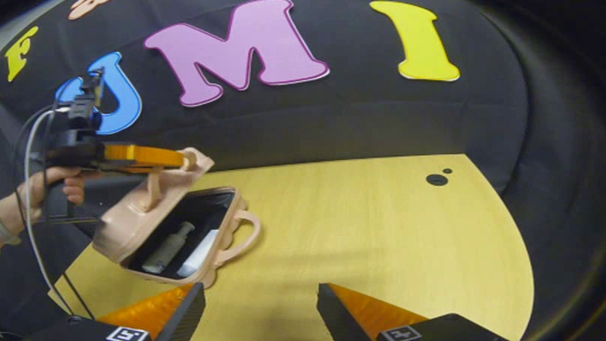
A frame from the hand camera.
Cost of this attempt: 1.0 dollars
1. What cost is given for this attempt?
The cost given for this attempt is 1.0 dollars.
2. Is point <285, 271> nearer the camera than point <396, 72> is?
yes
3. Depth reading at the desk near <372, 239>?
15.6 in
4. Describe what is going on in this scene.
A wooden-topped table stands in front of a black backdrop decorated with big colourful letters. On the left, a hand holds a gripper device at the raised lid of a small pink case with items inside. The orange and black jaws of another gripper show at the bottom edge.
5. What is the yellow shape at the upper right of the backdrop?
The letter I.
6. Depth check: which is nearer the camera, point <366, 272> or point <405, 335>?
point <405, 335>
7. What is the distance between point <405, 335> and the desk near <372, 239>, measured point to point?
13.9 in
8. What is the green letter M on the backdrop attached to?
The M is purple, on black material.
